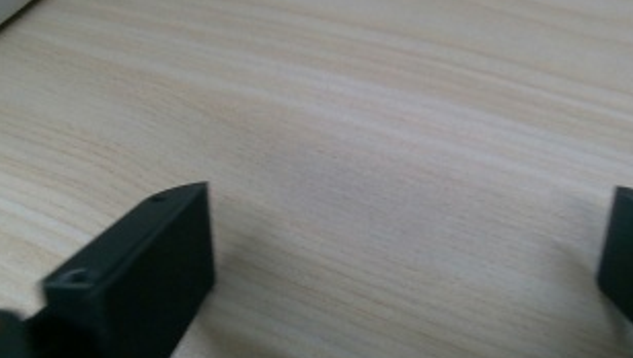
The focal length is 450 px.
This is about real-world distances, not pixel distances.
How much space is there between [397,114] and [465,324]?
2.17 inches

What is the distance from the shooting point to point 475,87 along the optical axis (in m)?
0.119

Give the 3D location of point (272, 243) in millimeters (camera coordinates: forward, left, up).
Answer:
(104, 10, -15)

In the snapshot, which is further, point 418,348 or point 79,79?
point 79,79

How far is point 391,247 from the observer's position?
101 millimetres

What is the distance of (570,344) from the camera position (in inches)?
3.46

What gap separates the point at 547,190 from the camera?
4.08 inches

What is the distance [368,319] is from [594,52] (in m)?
0.100

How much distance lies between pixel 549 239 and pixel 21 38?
6.25 inches

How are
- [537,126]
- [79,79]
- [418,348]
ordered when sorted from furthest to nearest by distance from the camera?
[79,79] → [537,126] → [418,348]

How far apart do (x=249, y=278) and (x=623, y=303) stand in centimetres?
7.6

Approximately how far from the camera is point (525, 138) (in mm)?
111

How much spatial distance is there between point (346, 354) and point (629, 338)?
59 mm

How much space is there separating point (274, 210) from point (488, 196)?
51mm

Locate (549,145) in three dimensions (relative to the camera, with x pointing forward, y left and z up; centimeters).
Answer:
(10.9, -6.0, 0.9)

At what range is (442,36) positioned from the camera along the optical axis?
129mm

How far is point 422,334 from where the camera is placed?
92mm

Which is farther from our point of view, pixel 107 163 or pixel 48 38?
pixel 48 38

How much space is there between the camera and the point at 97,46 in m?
0.138

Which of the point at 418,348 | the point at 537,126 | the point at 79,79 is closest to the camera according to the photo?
the point at 418,348

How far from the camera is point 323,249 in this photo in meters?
0.102

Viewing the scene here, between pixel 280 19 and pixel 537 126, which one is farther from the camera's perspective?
pixel 280 19

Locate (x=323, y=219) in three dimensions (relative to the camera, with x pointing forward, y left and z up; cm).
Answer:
(10.6, -0.2, -0.9)
